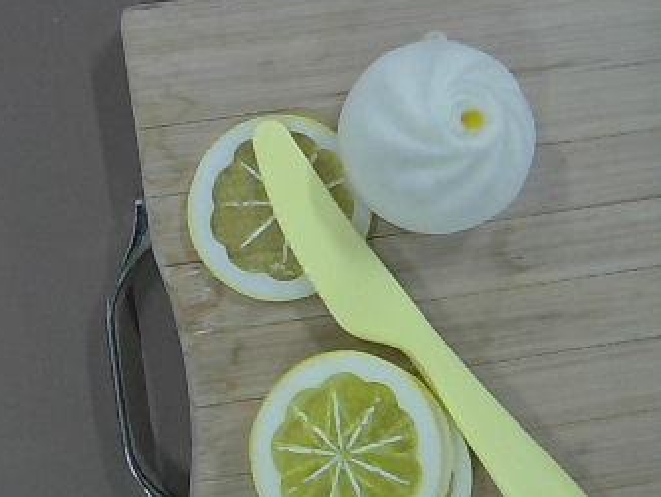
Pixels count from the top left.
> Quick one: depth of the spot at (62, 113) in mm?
About 297 mm
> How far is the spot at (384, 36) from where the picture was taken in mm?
About 306 mm
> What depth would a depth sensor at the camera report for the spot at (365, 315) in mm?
About 290 mm
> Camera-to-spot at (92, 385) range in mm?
About 294 mm
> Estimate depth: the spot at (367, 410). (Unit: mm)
About 282 mm
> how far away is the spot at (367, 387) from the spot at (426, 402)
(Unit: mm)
About 19 mm
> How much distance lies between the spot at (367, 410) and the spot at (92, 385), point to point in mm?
About 89 mm
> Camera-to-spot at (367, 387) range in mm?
About 282 mm
